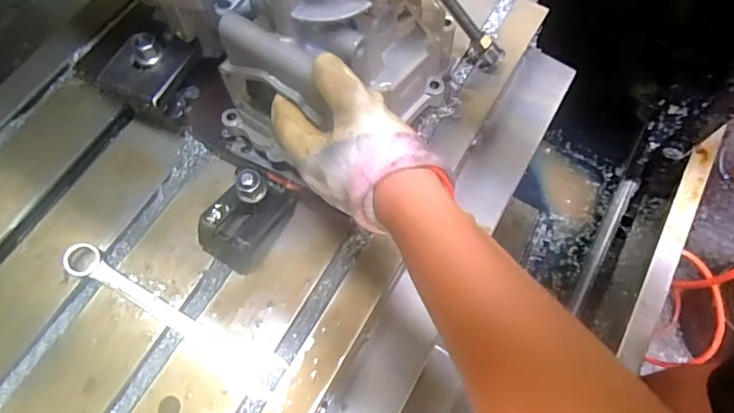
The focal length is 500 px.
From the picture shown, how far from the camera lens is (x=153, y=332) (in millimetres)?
519

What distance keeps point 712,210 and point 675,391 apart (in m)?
0.74

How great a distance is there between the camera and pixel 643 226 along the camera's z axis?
3.030 ft

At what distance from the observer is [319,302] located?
1.760ft

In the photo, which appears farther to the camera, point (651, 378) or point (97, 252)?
point (651, 378)

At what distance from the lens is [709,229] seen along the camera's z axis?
1393 mm

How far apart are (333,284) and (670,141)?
0.62 metres

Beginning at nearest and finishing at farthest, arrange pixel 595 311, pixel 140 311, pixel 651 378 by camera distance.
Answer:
pixel 140 311
pixel 595 311
pixel 651 378

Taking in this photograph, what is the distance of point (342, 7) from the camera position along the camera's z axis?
1.250 ft

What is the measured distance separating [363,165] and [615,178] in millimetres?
942

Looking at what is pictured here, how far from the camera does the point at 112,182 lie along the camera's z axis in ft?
1.89

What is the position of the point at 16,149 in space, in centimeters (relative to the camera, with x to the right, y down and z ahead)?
(-41.6, -6.8, 59.4)

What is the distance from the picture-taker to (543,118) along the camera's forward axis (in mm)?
736

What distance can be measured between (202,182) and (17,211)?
8.43 inches

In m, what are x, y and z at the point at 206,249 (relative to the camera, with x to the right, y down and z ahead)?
(-0.174, 0.047, 0.544)

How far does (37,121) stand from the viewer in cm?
60.5

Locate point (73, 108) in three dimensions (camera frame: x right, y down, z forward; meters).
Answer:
(-0.360, -0.120, 0.615)

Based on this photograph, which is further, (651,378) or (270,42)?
(651,378)

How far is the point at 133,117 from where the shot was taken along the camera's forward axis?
0.60 m

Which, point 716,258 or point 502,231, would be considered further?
point 716,258

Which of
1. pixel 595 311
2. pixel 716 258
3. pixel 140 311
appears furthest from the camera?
pixel 716 258

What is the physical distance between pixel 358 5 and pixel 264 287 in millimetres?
307

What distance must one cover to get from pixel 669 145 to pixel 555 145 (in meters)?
0.34
